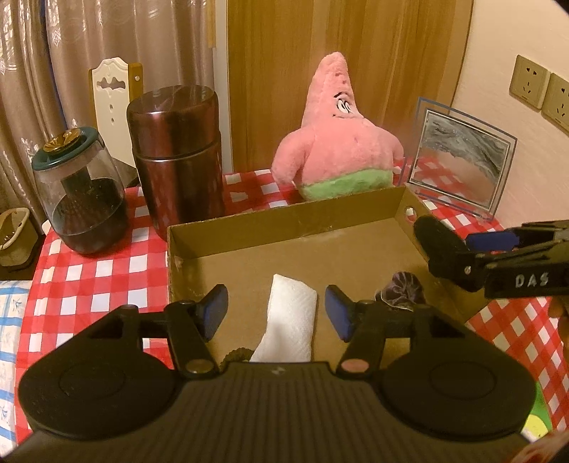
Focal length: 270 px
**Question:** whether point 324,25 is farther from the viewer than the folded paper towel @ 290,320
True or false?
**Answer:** True

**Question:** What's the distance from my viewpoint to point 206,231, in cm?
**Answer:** It's about 30.6 centimeters away.

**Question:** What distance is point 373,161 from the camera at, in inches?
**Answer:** Maybe 13.1 inches.

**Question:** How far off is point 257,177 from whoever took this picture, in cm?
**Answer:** Point 257,177 sits about 45.9 centimeters away.

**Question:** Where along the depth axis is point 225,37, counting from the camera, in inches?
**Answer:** Depth: 12.3 inches.

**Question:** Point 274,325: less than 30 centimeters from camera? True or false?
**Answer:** True

